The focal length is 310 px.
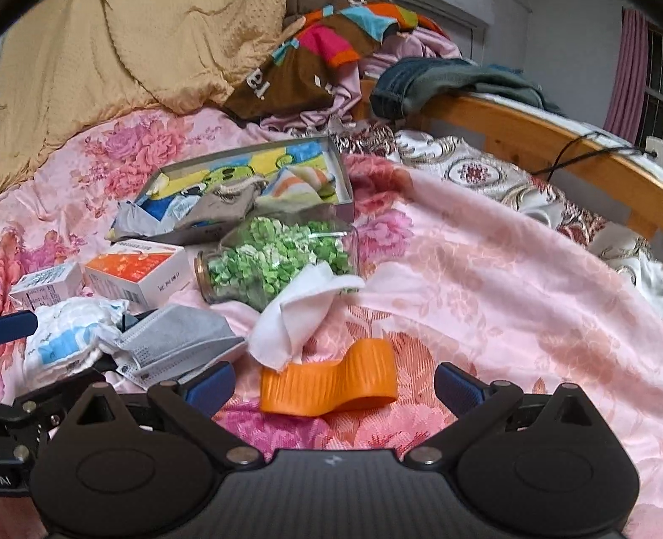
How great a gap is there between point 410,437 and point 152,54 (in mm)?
1196

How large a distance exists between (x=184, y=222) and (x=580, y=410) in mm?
390

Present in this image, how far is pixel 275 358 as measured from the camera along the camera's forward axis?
0.211m

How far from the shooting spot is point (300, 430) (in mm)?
193

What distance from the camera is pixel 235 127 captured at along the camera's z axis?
2.369 ft

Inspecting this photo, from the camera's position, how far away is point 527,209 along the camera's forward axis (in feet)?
1.028

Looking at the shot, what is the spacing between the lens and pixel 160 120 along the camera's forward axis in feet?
2.335

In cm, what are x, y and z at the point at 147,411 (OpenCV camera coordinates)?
(-5.5, 4.1, 7.4)

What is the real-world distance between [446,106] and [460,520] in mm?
585

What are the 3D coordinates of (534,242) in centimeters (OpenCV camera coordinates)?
(20.6, -3.0, 27.0)

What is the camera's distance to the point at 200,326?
232 mm

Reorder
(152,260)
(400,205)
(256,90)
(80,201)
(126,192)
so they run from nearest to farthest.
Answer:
(152,260)
(400,205)
(80,201)
(126,192)
(256,90)

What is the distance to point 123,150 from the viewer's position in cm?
64.2

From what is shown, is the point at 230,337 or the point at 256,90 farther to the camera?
the point at 256,90

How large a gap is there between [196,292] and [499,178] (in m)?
0.397

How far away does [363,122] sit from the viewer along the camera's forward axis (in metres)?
0.581

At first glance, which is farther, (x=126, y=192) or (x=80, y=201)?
(x=126, y=192)

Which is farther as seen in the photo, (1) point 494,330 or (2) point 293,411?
(1) point 494,330

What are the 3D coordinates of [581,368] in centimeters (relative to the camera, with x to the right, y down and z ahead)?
(21.8, 8.2, 19.6)

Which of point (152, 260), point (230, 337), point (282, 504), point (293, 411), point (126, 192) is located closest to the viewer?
point (282, 504)

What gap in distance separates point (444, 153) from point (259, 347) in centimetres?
38.0

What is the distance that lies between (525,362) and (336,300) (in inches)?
6.88

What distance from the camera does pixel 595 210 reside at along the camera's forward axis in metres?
0.309
